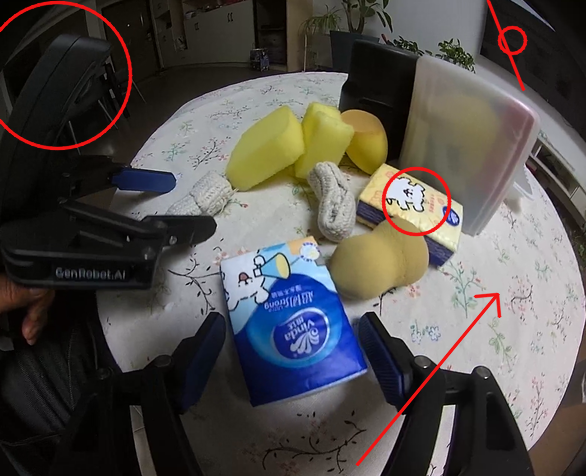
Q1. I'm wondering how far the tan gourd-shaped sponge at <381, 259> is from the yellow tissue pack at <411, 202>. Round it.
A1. About 6 cm, straight-line.

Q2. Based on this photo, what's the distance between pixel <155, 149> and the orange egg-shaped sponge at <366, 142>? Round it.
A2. About 23 cm apart.

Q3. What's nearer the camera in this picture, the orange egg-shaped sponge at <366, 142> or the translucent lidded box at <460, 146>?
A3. The nearer one is the translucent lidded box.

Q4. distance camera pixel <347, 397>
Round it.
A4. Depth: 9 cm.

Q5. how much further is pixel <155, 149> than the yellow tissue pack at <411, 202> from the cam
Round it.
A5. 9 cm.

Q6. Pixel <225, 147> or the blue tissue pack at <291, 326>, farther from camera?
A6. I think pixel <225, 147>.

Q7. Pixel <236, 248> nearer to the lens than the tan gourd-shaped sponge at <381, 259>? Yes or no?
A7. No.

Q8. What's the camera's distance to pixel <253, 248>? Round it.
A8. Depth: 15 cm.

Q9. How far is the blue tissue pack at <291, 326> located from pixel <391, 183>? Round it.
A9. ~12 cm

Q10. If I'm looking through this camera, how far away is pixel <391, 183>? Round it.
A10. Roughly 15 cm from the viewpoint.

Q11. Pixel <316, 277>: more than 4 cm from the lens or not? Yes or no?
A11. Yes.

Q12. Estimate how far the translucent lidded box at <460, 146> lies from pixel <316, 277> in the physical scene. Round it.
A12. Estimated: 14 cm.

